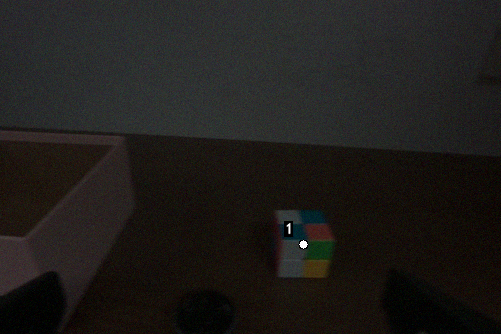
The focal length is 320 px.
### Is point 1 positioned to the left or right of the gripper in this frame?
For point 1, it's right.

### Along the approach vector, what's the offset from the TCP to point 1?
172 millimetres from the fingertips.

